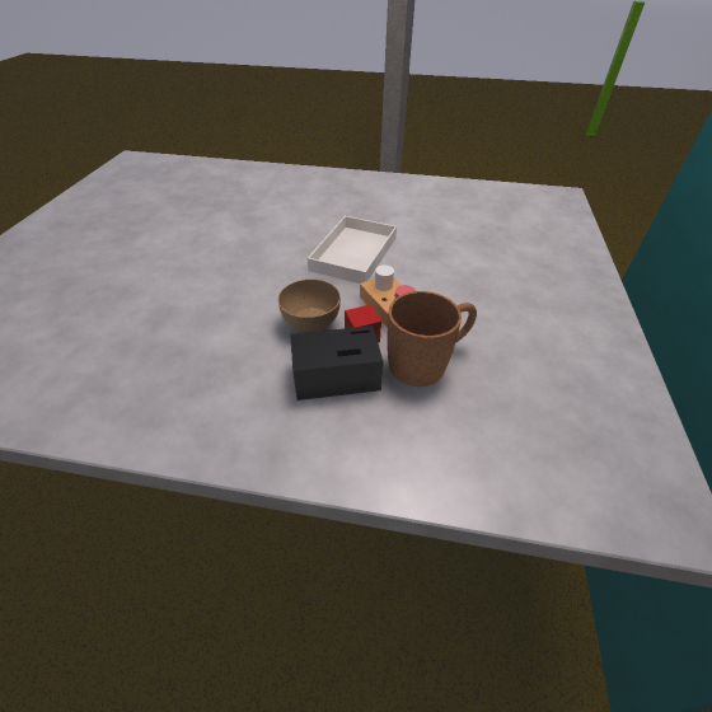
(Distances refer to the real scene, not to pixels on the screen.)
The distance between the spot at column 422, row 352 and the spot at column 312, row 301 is 207 mm.
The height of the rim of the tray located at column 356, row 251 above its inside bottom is 21 mm.
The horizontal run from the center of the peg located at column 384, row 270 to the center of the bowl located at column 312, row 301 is 115 mm.
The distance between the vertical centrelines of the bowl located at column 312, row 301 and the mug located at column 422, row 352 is 159 mm.
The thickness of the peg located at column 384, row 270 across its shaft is 26 mm.
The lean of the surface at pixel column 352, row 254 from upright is 90 deg.
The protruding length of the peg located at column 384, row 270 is 25 mm.
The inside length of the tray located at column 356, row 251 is 142 mm.
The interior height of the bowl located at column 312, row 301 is 38 mm.
